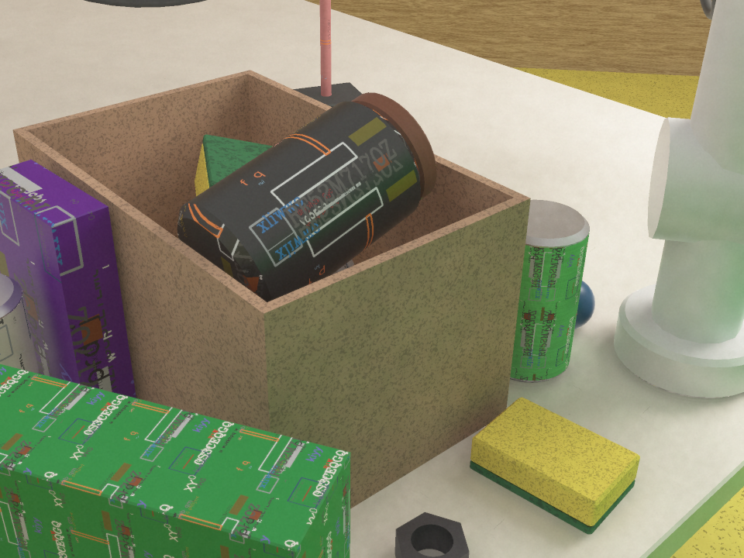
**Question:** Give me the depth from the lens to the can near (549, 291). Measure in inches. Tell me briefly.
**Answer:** About 25.7 inches.

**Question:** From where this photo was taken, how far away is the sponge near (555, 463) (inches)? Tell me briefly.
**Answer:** The camera is 23.1 inches from the sponge near (555, 463).

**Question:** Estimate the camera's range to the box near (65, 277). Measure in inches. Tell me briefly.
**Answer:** Around 22.1 inches.

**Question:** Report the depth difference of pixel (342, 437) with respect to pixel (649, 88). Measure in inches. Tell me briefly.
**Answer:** -95.1 inches, approximately.

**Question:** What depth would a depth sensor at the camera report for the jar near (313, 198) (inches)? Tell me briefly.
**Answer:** Somewhere near 20.7 inches.

